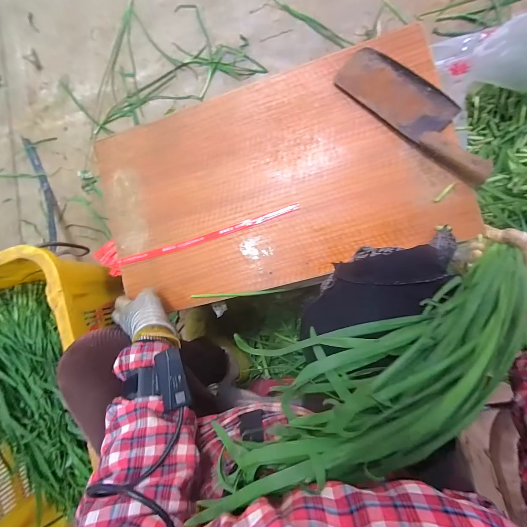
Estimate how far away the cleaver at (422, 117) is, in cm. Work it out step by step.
Edges: (347, 59), (492, 170)
Actual size ≈ 27.9 cm
Size in the image = sqrt((492 - 347)^2 + (170 - 59)^2) = 183 px
Focal length ≈ 290 px
Depth = focal length * actual size / size in the image = 290 * 27.9 / 183 = 44.2 cm
